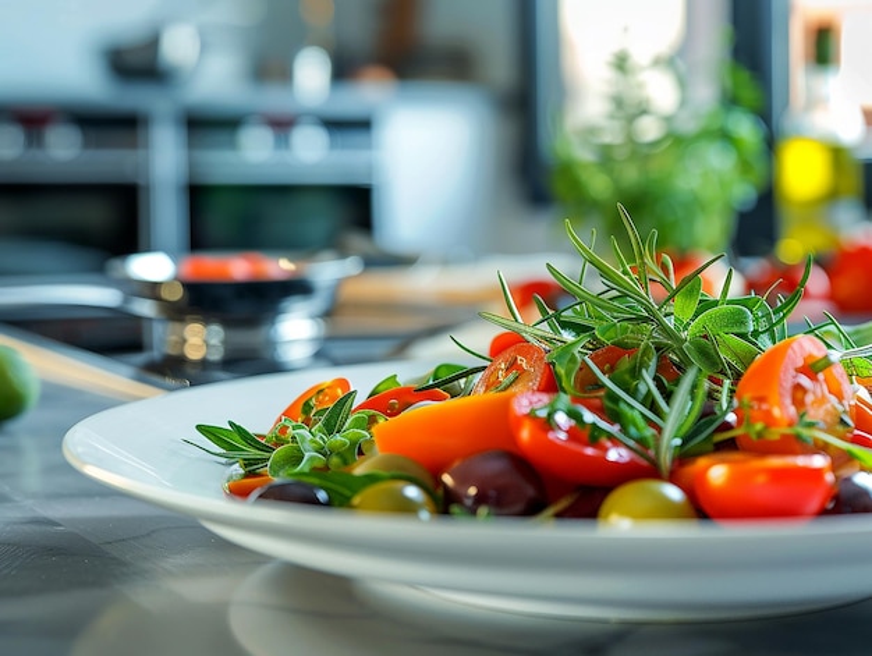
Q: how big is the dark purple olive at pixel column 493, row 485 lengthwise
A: close to 2.6 cm
